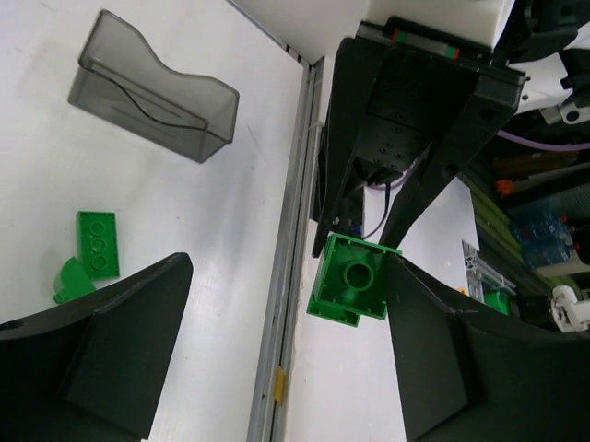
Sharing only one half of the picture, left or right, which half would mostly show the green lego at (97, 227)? left
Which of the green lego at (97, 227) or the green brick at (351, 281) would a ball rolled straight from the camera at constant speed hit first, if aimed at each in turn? the green brick
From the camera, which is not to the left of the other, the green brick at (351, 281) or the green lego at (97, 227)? the green brick
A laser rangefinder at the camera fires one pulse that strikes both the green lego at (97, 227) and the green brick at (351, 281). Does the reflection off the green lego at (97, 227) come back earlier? no
